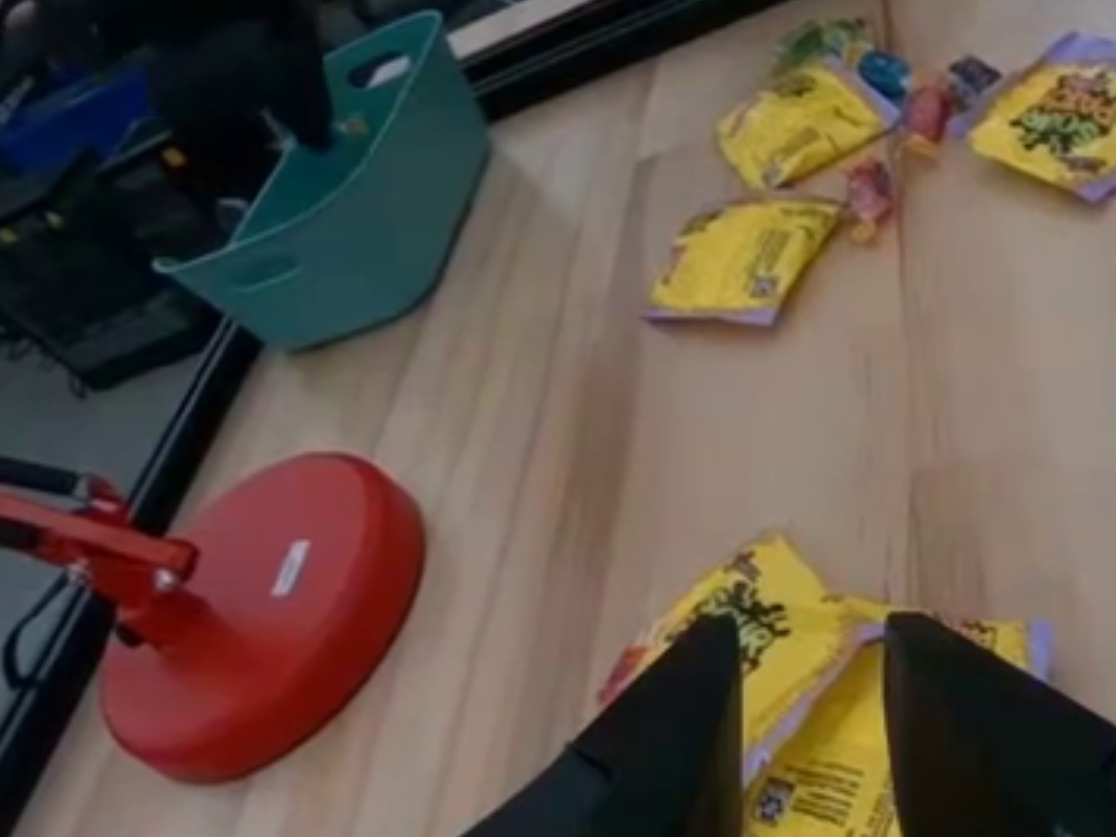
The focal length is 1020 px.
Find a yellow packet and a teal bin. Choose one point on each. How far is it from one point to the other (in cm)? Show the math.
Yellow packet: pixel (813, 117), depth ≈ 47.7 cm
Teal bin: pixel (327, 271), depth ≈ 52.0 cm
Offset across the image ≈ 25.3 cm
Depth offset = 52.0 − 47.7 = 4.3 cm
Total distance = √(offset across the image² + depth offset²) = √(25.3² + 4.3²) = 25.7 cm
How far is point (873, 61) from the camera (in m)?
0.483
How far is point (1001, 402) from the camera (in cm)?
33.3
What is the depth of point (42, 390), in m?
3.011
